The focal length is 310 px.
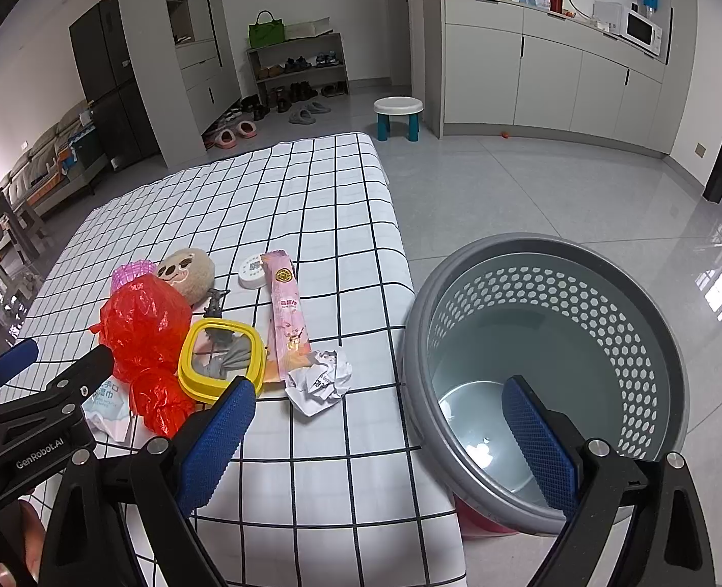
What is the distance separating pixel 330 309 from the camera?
0.263m

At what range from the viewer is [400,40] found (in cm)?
215.0

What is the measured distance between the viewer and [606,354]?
26.6cm

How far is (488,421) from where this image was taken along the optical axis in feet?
1.013

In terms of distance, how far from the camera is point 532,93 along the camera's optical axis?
4.093ft

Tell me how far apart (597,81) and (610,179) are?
0.649 meters

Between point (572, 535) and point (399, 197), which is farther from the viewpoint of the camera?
point (399, 197)

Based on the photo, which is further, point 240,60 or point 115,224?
point 240,60

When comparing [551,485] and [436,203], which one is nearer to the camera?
[551,485]

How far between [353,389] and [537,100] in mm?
1831

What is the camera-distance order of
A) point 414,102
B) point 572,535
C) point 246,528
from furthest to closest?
1. point 414,102
2. point 246,528
3. point 572,535

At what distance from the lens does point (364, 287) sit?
0.273 m

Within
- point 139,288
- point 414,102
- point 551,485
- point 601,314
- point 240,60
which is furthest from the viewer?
point 240,60

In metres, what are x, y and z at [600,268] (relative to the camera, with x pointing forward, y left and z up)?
(0.247, -0.239, 0.027)

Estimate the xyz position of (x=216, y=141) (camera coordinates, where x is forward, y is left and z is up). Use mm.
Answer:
(1791, 999, 1036)

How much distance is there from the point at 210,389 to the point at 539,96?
6.224 ft

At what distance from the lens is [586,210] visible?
1.025m

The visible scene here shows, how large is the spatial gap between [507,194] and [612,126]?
1271 millimetres

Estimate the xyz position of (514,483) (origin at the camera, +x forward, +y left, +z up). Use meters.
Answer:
(0.253, -0.157, -0.199)

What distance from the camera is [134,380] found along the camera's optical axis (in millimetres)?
180

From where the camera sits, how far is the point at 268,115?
7.277ft

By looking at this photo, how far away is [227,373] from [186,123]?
6.891 feet

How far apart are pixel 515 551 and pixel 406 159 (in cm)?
149.9
